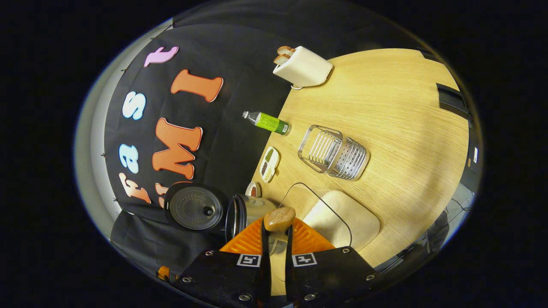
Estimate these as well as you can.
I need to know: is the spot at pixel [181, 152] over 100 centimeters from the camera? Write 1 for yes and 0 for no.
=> 0
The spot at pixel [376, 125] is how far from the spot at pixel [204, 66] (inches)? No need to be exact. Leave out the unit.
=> 33
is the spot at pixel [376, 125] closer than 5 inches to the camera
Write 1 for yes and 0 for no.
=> 0
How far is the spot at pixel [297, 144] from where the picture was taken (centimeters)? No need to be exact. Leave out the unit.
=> 50
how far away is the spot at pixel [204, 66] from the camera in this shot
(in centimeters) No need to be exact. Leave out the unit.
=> 52
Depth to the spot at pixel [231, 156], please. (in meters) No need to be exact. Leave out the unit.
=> 0.80
